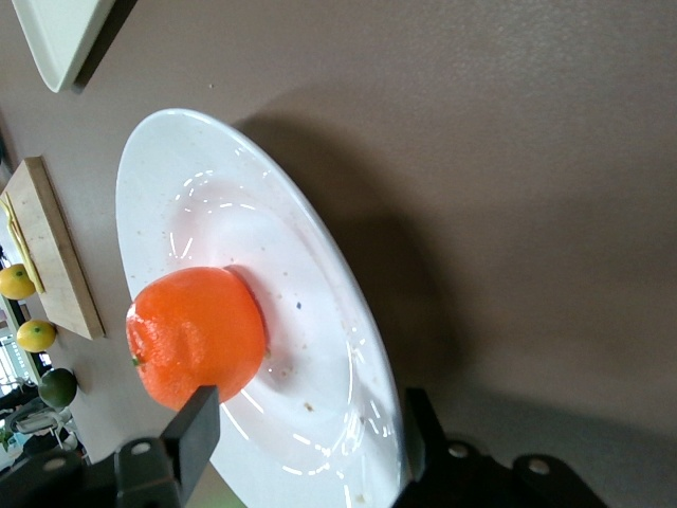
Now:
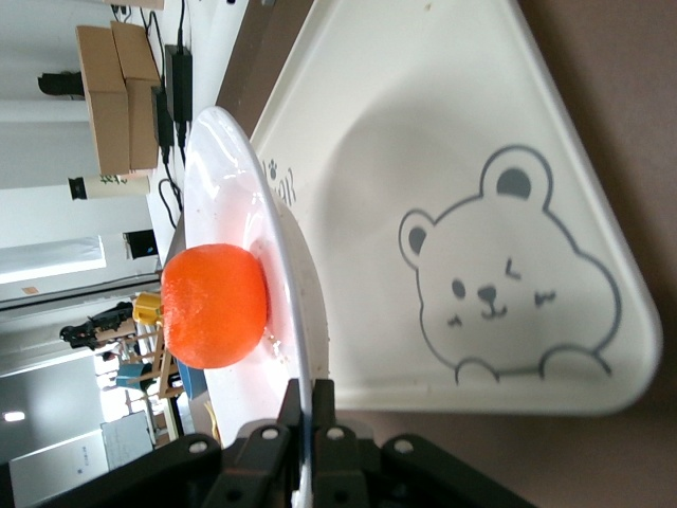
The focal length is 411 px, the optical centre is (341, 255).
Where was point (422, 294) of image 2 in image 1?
out of view
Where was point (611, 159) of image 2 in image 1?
out of view
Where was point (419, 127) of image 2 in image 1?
out of view
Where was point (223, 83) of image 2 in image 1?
out of view
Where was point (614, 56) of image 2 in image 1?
out of view
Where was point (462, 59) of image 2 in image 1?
out of view
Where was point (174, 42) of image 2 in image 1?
out of view
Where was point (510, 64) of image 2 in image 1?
out of view
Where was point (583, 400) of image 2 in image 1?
out of view
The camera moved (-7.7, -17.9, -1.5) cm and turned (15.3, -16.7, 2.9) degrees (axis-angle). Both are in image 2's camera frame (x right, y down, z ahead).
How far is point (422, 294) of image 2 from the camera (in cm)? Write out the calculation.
Match in image 1: out of view, so can't triangulate
Estimated depth ~ 23.9 cm
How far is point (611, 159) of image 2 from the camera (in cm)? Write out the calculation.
Match in image 1: out of view, so can't triangulate
Estimated depth ~ 14.6 cm
